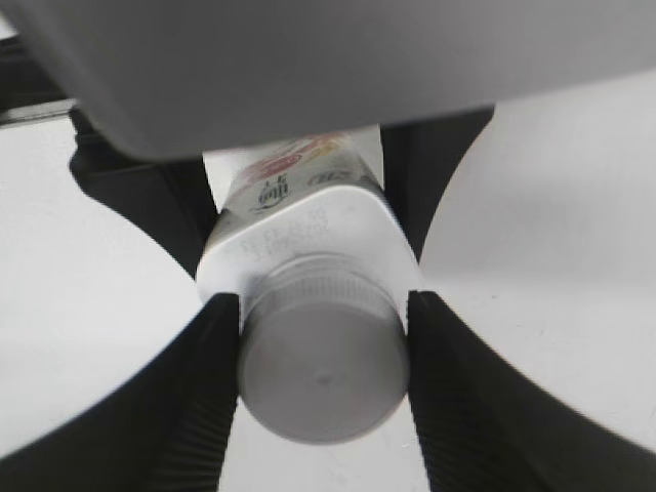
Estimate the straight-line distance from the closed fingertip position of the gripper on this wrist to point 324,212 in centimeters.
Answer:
3.0

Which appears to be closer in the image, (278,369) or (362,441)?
(278,369)

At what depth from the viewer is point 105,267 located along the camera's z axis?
0.232m

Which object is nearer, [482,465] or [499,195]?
[482,465]

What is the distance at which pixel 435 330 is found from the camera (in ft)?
0.321

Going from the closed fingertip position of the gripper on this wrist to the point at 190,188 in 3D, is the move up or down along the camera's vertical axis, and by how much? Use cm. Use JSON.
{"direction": "up", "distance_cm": 3.6}

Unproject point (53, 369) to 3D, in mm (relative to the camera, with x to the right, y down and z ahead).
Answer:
(-135, 69, 248)

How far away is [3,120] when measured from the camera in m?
0.126

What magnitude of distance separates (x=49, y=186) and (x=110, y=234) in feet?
0.104

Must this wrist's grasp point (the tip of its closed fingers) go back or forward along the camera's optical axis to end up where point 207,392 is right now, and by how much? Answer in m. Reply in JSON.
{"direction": "back", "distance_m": 0.030}

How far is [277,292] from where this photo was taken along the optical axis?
116 millimetres

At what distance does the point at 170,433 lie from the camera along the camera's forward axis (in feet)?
0.229

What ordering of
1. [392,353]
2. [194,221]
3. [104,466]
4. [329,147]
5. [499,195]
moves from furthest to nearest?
1. [499,195]
2. [329,147]
3. [194,221]
4. [392,353]
5. [104,466]

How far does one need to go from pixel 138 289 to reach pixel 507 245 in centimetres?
17.6

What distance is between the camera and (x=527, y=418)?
71mm

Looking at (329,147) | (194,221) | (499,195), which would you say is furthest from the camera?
(499,195)

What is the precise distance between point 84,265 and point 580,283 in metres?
0.238

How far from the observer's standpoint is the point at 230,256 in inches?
5.13

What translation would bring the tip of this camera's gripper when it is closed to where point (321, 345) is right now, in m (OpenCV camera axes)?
(-0.001, 0.001, -0.011)

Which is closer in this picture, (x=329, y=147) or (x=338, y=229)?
(x=338, y=229)

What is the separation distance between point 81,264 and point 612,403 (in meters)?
0.283

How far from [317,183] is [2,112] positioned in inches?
3.09

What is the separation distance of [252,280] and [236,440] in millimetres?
172

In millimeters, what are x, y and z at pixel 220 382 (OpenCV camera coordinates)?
(-22, 31, 99)

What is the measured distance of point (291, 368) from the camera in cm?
11.2

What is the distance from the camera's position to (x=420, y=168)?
0.425ft

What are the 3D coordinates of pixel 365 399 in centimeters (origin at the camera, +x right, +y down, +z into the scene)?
(0.8, 3.9, 11.4)
